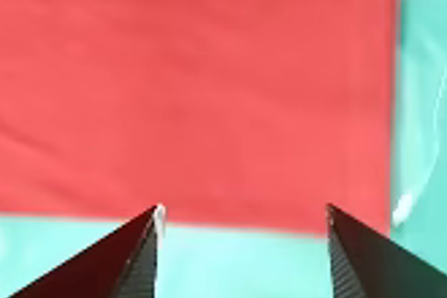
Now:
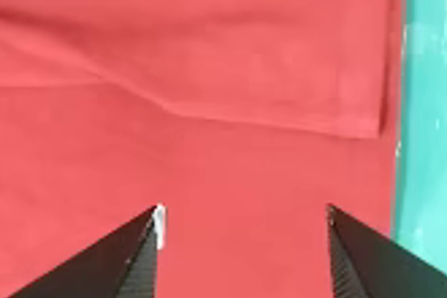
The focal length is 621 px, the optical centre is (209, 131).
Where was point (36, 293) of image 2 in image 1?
on the gripper
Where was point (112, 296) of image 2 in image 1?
on the gripper
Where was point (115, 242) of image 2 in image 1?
on the gripper
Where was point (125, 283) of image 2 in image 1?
on the gripper
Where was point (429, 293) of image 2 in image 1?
on the gripper
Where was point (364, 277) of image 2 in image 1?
on the gripper
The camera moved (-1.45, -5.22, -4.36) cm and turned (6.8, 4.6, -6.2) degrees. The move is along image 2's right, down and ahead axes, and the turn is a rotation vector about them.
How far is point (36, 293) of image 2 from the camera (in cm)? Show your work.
Same point in image 1: it moves with the camera, so can't triangulate
Depth by eye ≈ 11.5 cm
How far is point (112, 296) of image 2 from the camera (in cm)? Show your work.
Same point in image 1: it moves with the camera, so can't triangulate
Depth by eye ≈ 12.3 cm
